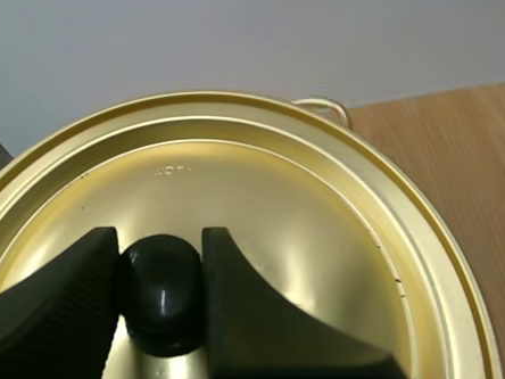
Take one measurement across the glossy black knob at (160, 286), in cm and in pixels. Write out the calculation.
True size ≈ 3.0 cm
Endpoints: (160, 235), (160, 356)
Size in pixels = 356 - 235 = 121 px
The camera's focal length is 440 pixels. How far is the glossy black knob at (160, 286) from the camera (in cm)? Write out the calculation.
Distance = focal length * true size / size in pixels = 440 * 3.0 / 121 = 10.9 cm
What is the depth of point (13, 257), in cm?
16.1
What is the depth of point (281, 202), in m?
0.160
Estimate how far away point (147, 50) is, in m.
0.434
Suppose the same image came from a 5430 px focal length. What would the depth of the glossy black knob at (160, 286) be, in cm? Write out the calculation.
Distance = focal length * true size / size in pixels = 5430 * 3.0 / 121 = 134.6 cm
